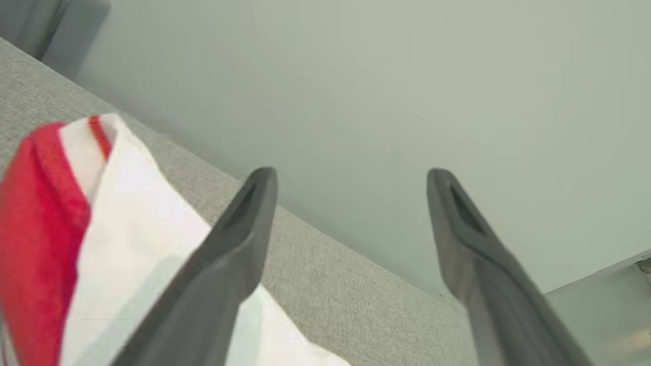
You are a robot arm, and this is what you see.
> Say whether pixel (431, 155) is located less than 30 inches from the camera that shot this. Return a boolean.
true
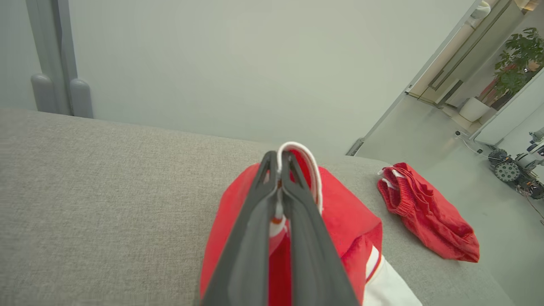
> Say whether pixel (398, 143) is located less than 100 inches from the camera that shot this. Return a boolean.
true
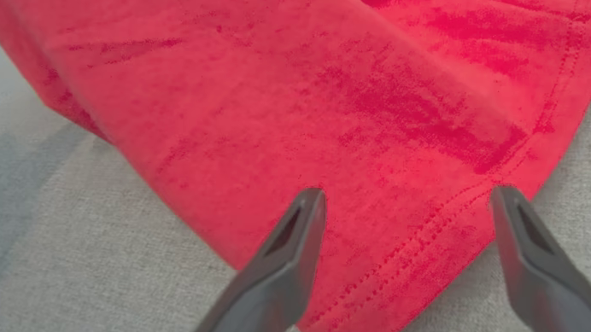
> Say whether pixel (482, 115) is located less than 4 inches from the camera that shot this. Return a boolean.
false
